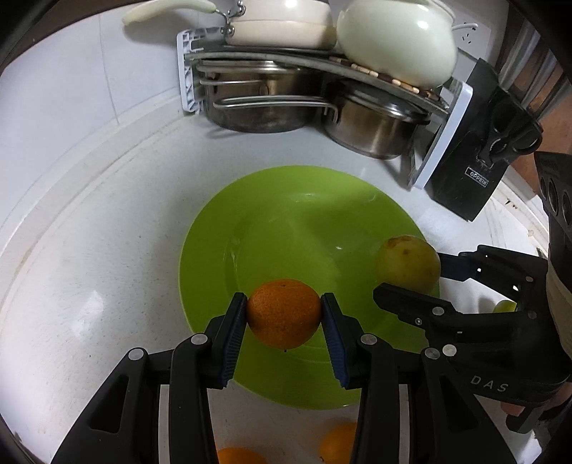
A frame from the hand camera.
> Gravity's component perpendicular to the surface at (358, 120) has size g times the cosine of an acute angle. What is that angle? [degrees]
about 85 deg
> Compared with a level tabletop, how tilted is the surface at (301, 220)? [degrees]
about 1 deg
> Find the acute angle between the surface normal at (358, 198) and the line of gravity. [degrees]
about 22 deg
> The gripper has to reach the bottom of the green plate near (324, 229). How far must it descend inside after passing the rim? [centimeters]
about 1.6 centimeters
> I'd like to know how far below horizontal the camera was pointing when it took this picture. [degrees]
about 53 deg
